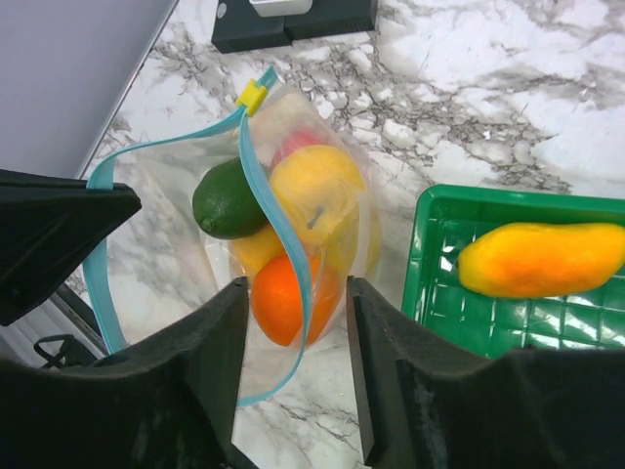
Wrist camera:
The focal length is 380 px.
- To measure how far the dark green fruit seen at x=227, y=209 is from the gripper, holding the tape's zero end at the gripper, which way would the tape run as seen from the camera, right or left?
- left
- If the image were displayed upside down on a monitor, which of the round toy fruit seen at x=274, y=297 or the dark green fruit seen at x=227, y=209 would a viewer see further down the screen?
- the dark green fruit
